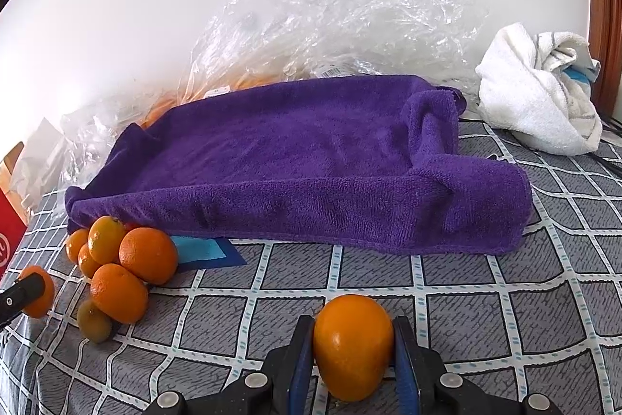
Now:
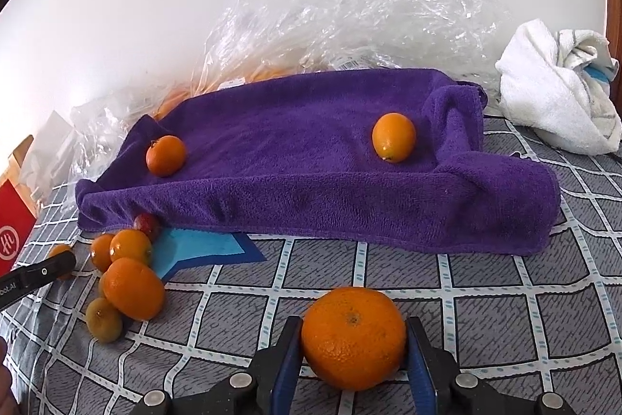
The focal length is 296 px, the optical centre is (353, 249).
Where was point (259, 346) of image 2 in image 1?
[238, 345]
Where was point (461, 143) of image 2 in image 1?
[434, 146]
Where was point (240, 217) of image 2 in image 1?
[222, 223]
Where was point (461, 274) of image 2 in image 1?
[434, 273]
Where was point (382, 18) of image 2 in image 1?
[364, 25]
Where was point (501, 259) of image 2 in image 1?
[474, 258]
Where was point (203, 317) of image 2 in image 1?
[187, 318]
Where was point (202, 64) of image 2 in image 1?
[189, 73]
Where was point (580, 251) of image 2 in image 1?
[554, 249]
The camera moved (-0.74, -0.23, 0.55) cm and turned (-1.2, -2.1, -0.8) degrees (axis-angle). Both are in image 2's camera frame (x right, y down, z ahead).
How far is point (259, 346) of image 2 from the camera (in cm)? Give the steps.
In image 1: (238, 345)
Lens distortion: too large to triangulate
Estimated depth ~ 12.8 cm
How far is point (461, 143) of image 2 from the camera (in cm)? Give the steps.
In image 1: (434, 146)
Lens distortion: too large to triangulate
Estimated depth ~ 16.4 cm
